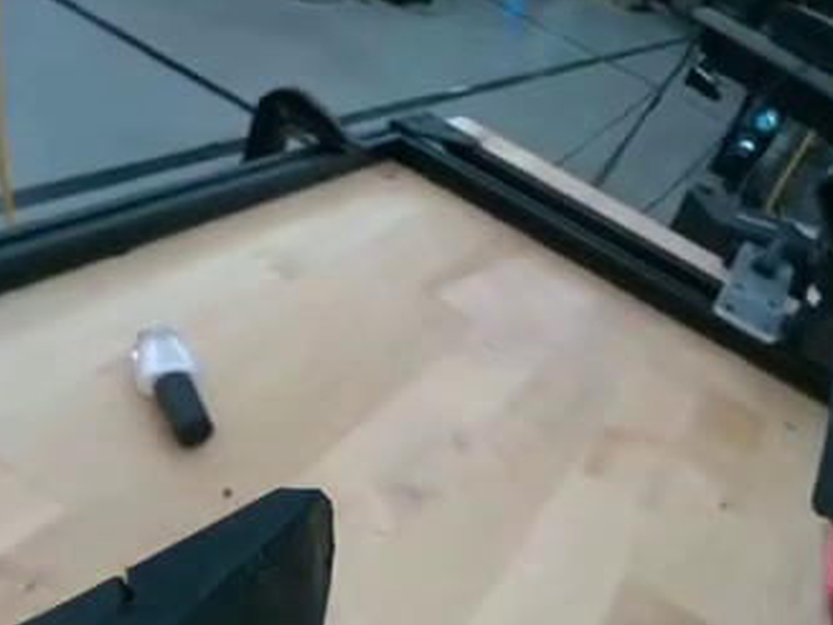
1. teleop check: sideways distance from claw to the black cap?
14.2 centimetres to the left
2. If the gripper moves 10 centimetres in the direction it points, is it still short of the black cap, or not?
yes
